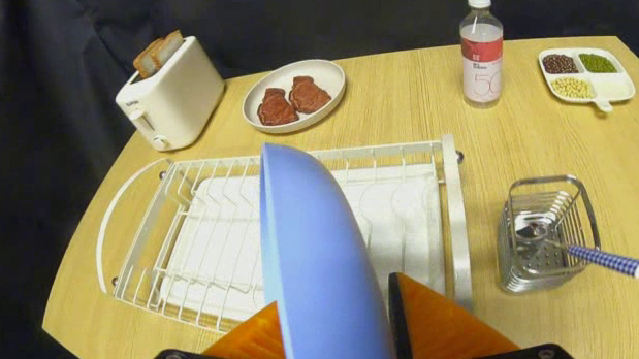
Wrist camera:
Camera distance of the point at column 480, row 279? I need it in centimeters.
about 29.8cm
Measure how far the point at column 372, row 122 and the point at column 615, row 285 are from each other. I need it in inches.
about 16.6in
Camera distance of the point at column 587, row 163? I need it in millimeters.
about 327mm
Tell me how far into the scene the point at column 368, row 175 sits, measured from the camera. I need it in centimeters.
about 41.5cm
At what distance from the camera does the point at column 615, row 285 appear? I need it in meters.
about 0.228m
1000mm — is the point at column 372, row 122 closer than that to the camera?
yes
